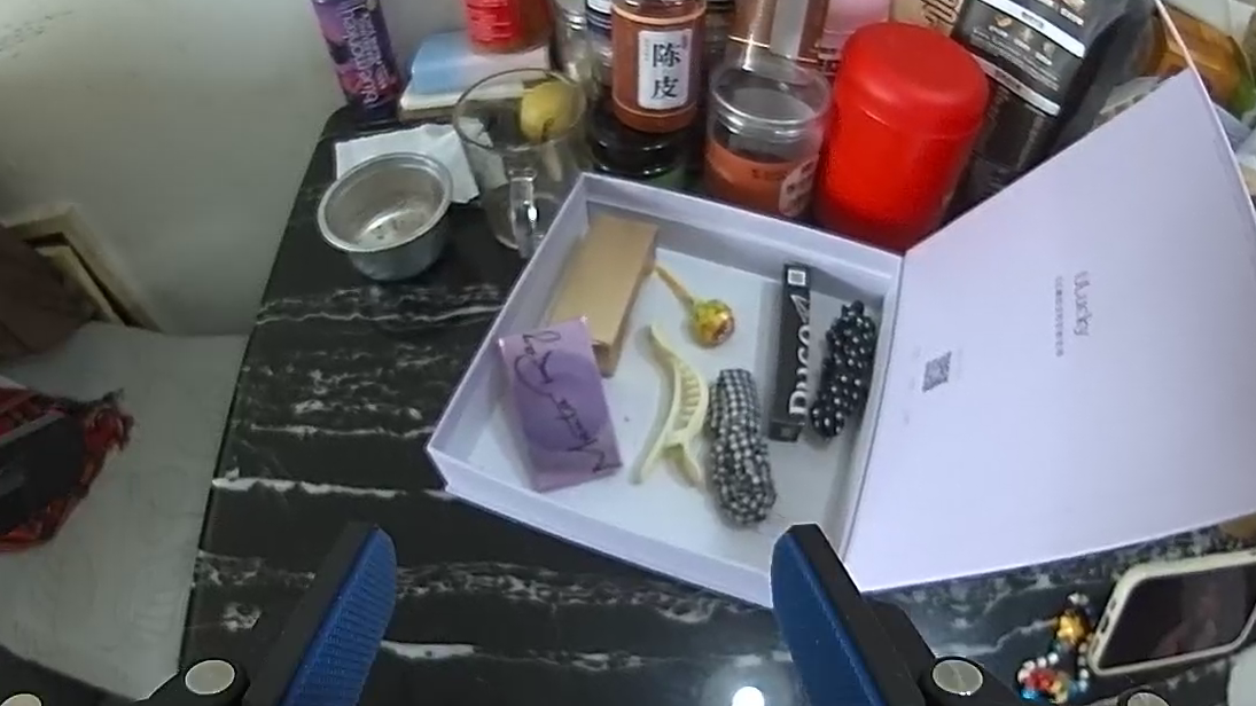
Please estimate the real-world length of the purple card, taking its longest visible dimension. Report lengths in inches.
3.5 inches.
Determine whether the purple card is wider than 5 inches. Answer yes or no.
No.
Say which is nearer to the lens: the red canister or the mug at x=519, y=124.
The red canister.
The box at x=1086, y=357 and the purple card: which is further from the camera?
The purple card.
